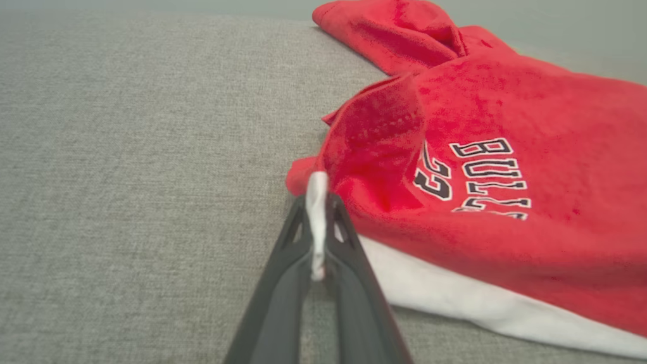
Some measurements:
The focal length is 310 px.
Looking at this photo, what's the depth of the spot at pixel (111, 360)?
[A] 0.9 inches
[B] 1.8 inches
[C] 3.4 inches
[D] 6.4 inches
[C]

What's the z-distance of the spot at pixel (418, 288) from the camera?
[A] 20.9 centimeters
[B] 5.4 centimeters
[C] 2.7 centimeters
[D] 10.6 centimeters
[D]

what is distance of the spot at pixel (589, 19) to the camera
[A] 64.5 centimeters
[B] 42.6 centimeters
[A]

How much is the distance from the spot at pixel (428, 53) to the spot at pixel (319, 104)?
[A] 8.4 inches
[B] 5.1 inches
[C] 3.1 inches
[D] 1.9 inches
[C]

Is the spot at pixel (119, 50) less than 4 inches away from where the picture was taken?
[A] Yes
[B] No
[B]

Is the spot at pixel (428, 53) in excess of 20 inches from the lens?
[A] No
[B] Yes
[A]

